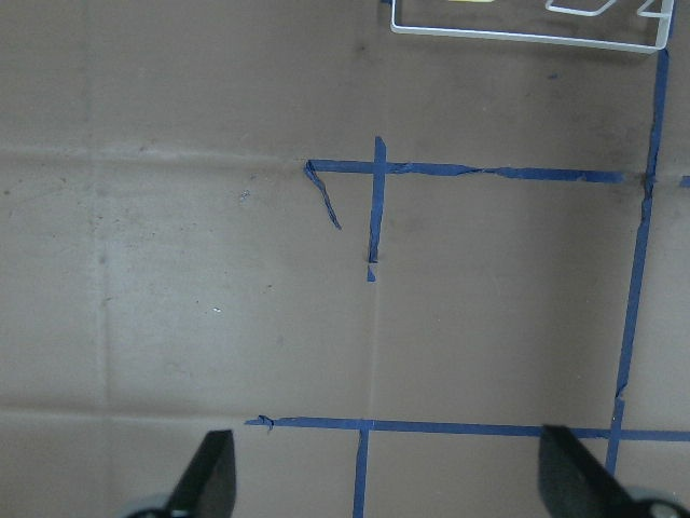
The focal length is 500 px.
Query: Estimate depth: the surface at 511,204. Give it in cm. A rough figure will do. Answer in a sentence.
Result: I'd estimate 44 centimeters.
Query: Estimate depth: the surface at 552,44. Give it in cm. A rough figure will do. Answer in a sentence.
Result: I'd estimate 42 centimeters.
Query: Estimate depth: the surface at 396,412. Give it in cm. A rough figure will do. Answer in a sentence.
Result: I'd estimate 48 centimeters.
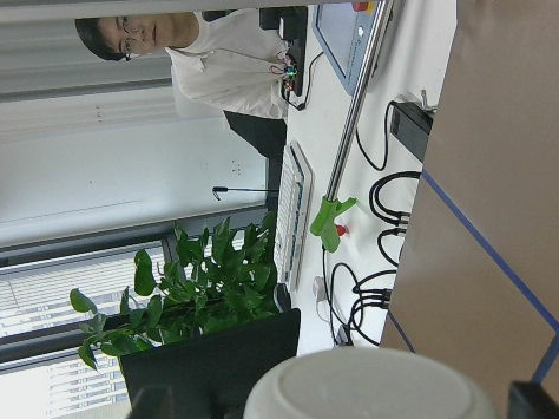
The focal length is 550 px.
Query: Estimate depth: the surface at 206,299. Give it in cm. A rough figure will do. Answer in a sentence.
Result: I'd estimate 298 centimeters.
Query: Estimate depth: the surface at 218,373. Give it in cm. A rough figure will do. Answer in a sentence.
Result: I'd estimate 101 centimeters.
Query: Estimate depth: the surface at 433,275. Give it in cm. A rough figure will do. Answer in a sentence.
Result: I'd estimate 63 centimeters.
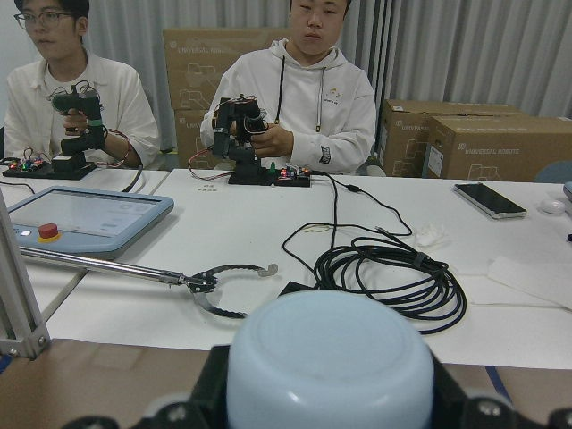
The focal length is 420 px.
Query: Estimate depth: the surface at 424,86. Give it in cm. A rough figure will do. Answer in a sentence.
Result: I'd estimate 308 centimeters.
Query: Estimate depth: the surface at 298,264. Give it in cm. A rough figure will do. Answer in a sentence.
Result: I'd estimate 70 centimeters.
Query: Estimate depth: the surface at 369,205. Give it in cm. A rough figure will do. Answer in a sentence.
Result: I'd estimate 91 centimeters.
